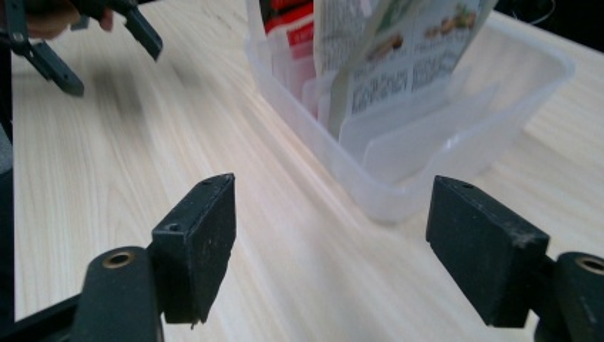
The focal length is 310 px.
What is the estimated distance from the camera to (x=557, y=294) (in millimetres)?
60

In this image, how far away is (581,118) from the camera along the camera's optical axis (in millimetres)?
290

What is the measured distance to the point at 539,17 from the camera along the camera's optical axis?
134.3cm

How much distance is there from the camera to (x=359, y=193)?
0.216 m

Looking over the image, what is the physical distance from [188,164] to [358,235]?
154 mm

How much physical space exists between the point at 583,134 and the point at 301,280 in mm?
284

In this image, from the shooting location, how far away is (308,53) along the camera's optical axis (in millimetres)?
277

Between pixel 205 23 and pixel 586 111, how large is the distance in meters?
0.457

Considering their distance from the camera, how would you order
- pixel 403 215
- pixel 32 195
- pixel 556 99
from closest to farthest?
pixel 403 215 < pixel 32 195 < pixel 556 99

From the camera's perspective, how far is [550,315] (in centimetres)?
6.2

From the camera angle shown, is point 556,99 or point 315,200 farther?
point 556,99

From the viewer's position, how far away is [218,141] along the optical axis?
11.15 inches

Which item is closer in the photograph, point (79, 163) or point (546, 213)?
point (546, 213)

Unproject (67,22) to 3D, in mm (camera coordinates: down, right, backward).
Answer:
(-137, -215, -283)

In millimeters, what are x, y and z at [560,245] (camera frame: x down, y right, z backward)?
(52, 179, -212)

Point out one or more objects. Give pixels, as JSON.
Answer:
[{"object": "green-and-white pouch", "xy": [399, 64]}]

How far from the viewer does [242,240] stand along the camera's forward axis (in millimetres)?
220

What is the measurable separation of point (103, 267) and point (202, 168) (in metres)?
0.208
